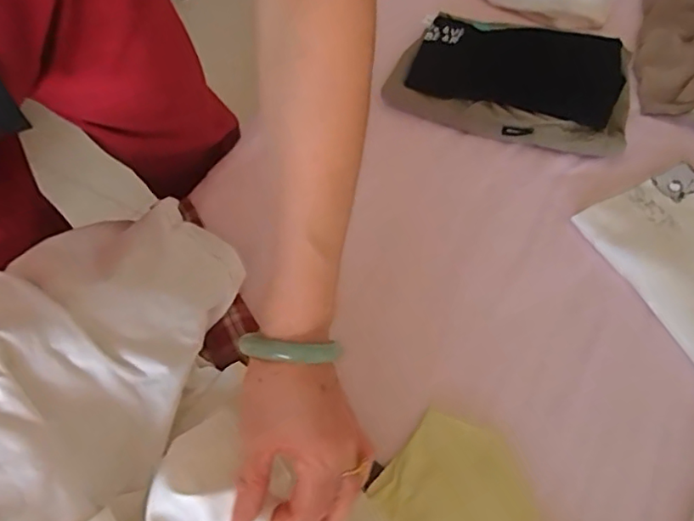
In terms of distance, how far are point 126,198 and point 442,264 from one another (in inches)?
35.81

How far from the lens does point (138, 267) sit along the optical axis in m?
0.481

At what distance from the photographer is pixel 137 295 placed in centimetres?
45.9

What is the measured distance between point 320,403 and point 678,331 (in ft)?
1.272

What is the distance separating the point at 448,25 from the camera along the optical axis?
0.719 metres

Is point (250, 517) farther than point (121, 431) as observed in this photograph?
No

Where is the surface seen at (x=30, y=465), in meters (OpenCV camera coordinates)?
(-0.215, 0.141, 0.376)

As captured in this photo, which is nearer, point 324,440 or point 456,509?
point 324,440

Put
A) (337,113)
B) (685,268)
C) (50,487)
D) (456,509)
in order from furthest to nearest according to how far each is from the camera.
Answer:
(685,268) → (456,509) → (50,487) → (337,113)

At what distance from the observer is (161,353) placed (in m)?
0.448

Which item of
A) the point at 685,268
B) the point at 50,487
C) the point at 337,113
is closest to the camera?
the point at 337,113

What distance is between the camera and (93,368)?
0.424m

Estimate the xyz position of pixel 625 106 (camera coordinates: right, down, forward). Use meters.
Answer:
(0.345, -0.189, 0.656)

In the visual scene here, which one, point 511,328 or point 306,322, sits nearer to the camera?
point 306,322

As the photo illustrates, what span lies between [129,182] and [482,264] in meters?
0.938

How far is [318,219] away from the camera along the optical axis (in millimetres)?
326

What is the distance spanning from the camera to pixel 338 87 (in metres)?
0.315

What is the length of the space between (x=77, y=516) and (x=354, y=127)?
326 mm

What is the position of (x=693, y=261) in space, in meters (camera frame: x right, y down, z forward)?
(0.366, 0.001, 0.542)

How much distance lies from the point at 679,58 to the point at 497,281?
40.9 centimetres

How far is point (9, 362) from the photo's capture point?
39.7 cm

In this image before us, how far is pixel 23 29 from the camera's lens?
47.9 centimetres

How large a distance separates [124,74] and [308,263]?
1.188ft
